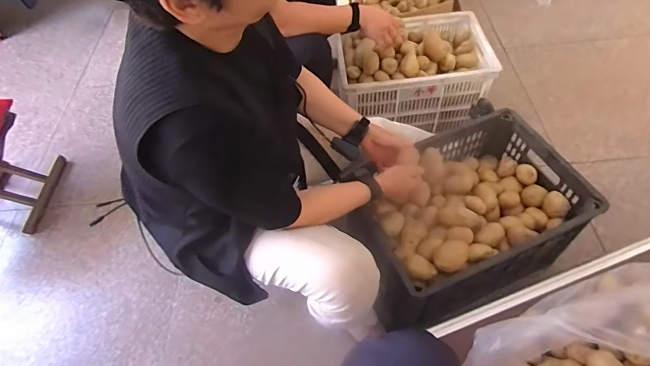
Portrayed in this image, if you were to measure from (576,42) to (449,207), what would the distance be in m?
1.213

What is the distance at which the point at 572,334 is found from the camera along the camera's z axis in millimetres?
583

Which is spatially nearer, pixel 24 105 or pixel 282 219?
pixel 282 219

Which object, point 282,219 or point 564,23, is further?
point 564,23

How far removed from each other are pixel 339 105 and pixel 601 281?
59.4 centimetres

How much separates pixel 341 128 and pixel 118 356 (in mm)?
828

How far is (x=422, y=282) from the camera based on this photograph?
31.12 inches

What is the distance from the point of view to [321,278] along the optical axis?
25.03 inches

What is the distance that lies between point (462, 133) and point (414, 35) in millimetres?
478

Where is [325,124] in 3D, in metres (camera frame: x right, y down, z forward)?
(0.002, -0.133, 0.879)

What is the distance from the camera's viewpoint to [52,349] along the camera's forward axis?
3.403ft

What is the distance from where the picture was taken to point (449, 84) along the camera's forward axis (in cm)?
118.3

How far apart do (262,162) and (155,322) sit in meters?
0.643

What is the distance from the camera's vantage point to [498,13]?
1.726 meters

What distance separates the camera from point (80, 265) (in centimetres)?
117.4

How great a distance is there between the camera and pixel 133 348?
3.365ft

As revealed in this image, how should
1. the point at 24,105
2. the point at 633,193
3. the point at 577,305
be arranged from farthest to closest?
the point at 24,105 > the point at 633,193 > the point at 577,305

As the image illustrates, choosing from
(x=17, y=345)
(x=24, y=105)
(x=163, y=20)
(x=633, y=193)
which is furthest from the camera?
(x=24, y=105)

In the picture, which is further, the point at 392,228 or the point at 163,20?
the point at 392,228

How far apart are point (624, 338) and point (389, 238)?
427mm

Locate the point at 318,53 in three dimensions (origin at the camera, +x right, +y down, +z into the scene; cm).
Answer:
(-1.6, -34.5, 103.7)

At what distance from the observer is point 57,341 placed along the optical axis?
1050 millimetres

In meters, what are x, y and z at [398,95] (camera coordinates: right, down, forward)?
(0.228, -0.269, 1.198)
